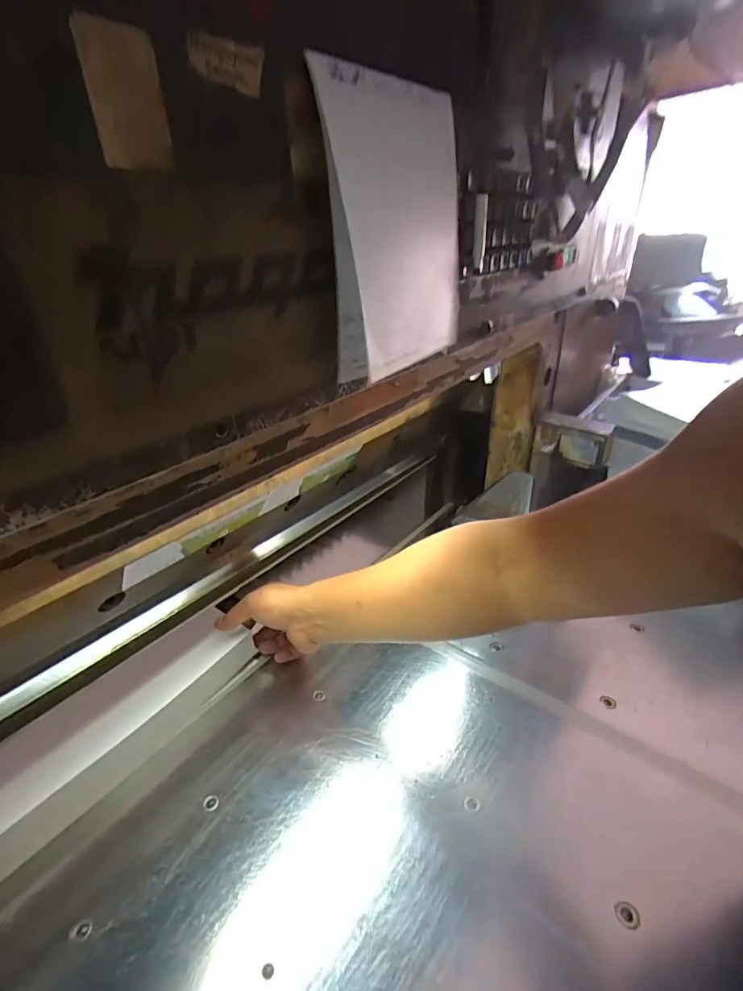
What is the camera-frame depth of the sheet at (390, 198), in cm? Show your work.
Edge pixels: (337, 58), (370, 385)
True span across the line of sight ~ 19.8 cm
Apparent span = sqrt((370 - 337)**2 + (385 - 58)**2) = 329 px
Focal length ~ 470 px
Distance from the camera = focal length * true span / apparent span = 470 * 19.8 / 329 = 28.3 cm
